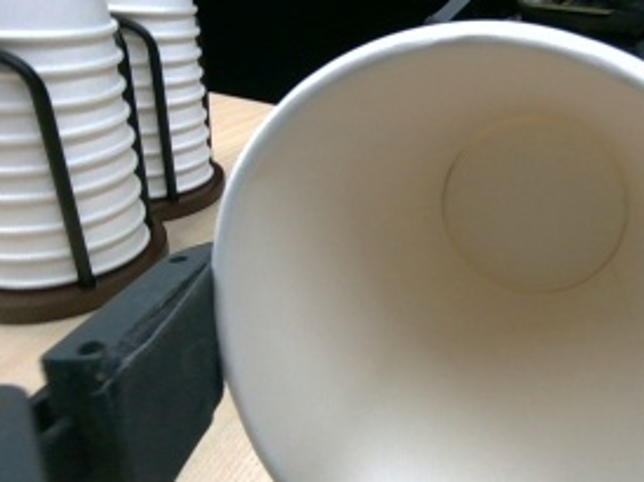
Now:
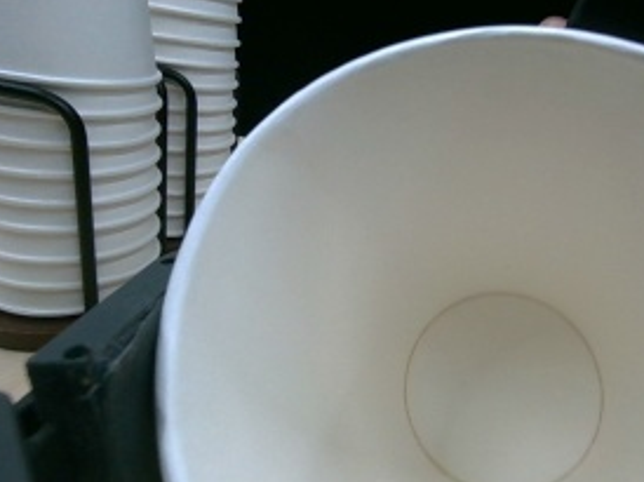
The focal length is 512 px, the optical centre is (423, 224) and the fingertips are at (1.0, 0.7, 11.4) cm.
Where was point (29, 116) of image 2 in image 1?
out of view
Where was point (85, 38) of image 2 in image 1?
out of view
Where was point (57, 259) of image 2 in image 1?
[39, 228]
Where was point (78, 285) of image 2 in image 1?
[67, 253]
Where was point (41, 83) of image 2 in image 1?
out of view
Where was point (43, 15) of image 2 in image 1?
out of view
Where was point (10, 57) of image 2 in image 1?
out of view
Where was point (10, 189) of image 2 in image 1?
out of view
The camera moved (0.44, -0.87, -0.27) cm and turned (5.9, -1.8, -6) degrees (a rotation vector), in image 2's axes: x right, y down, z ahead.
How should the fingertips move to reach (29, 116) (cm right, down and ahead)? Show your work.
Same point in image 1: out of view, so can't triangulate
Depth ≈ 21.9 cm
Right of the camera ≈ -17.1 cm
Down from the camera ≈ -4.7 cm
Offset = (right, down, depth) - fingertips = (-17.1, -4.7, 21.9) - (1.0, 0.7, 11.4) = (-18.1, -5.4, 10.5) cm
Between the fingers? no
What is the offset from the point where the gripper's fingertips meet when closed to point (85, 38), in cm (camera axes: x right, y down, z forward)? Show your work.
Same point in image 1: out of view, so can't triangulate
Depth ≈ 22.2 cm
Right of the camera = (x - centre x) · depth / focal length = (85 - 423) · 22.2 / 512 = -14.7 cm
Down from the camera = (y - centre y) · depth / focal length = (38 - 224) · 22.2 / 512 = -8.1 cm
Offset = (right, down, depth) - fingertips = (-14.7, -8.1, 22.2) - (1.0, 0.7, 11.4) = (-15.7, -8.8, 10.8) cm
Between the fingers? no
